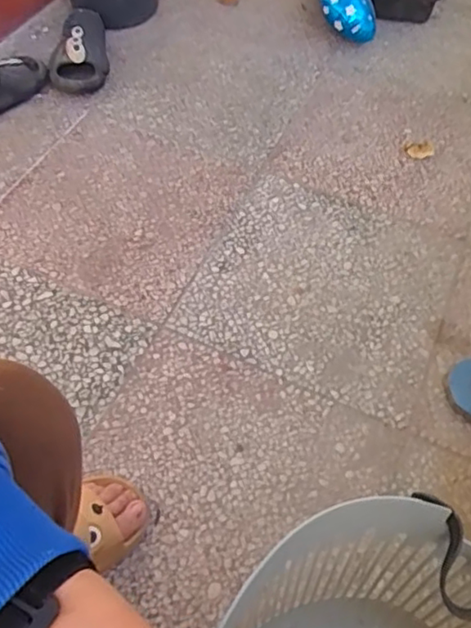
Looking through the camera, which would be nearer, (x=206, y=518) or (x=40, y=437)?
(x=40, y=437)

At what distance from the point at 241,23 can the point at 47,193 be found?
2.467ft

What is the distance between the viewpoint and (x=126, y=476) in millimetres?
848

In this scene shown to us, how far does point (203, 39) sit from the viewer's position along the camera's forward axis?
1465 millimetres

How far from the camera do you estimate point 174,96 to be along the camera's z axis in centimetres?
133.3

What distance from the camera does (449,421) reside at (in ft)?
2.972

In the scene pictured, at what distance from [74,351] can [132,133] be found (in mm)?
543

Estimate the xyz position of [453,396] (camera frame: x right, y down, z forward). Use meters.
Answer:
(0.324, 0.122, 0.921)

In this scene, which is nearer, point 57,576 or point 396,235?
point 57,576

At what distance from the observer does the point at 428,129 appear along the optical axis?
4.275 feet

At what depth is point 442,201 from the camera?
3.852 feet

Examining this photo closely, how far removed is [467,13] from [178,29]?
791mm

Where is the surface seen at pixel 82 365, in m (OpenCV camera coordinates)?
(-0.234, 0.079, 0.937)

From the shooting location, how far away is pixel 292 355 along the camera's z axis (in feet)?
3.150

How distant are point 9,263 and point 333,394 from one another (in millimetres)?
585

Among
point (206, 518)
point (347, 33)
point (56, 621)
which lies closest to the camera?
point (56, 621)

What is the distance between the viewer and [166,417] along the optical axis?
0.895 metres

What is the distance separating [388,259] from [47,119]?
2.481ft

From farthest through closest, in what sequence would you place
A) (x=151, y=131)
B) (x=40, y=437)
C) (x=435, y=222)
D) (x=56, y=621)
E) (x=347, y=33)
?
(x=347, y=33)
(x=151, y=131)
(x=435, y=222)
(x=40, y=437)
(x=56, y=621)

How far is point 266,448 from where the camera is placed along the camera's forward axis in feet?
2.865

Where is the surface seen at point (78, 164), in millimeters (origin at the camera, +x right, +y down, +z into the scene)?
(-314, -297, 1193)

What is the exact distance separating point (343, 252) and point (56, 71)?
735mm

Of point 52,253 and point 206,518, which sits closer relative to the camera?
point 206,518
